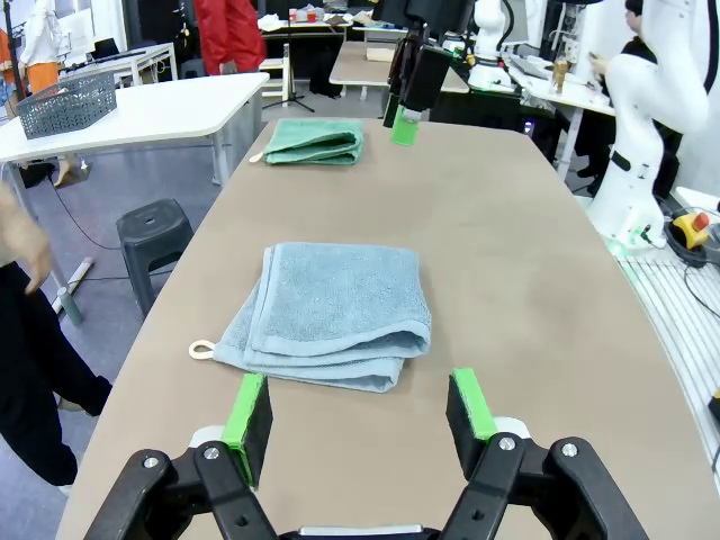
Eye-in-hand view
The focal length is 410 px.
From where this photo was taken, how far away is the green towel @ (316, 142)? [m] Just the number.
0.70

Could you estimate how far the spot at (83, 210) is from the camera? [m] Just the number.
2.26

Is distance camera to the spot at (464, 75) smaller than 1m?
no

What's the distance to the spot at (502, 159) from the camera position? [m] Just the number.
0.75

